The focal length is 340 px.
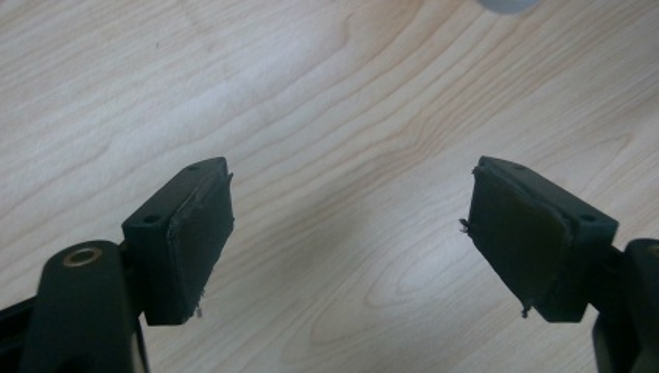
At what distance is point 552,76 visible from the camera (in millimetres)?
183

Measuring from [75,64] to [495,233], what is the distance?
0.194 m

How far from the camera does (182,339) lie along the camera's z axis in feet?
0.486

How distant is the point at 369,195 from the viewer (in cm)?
16.5

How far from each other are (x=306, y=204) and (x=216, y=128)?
0.186 feet

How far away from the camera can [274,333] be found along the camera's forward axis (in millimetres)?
152

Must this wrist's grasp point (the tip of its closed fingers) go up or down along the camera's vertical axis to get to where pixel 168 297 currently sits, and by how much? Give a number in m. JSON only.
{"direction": "down", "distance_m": 0.029}

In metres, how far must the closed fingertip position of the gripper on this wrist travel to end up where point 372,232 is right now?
0.063

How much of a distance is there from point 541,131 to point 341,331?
14.6cm

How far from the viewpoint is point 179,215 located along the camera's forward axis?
0.241 ft

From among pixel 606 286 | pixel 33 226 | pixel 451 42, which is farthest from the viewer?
pixel 451 42

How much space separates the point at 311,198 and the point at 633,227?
0.554ft

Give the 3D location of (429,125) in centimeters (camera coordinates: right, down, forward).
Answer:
(5.1, -3.2, 17.2)

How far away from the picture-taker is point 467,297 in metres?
0.162

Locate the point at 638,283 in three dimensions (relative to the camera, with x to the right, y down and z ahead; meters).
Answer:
(0.055, 0.017, 0.060)

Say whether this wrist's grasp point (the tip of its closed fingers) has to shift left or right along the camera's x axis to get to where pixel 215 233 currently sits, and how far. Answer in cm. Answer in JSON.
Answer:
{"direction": "left", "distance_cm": 3.6}

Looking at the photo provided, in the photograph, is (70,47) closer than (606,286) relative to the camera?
No

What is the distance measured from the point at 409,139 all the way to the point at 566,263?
10.8 cm

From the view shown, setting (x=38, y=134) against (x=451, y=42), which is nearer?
(x=38, y=134)

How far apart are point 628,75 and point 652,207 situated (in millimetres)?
74

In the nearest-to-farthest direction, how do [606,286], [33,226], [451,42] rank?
1. [606,286]
2. [33,226]
3. [451,42]

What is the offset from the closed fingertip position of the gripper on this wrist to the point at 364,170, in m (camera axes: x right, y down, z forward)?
(0.012, -0.004, 0.058)

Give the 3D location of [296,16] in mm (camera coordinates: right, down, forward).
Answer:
(-17, -88, 173)

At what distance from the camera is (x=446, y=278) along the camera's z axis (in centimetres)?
16.3

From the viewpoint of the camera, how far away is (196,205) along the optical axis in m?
0.081

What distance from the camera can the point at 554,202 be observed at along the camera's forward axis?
0.075 metres
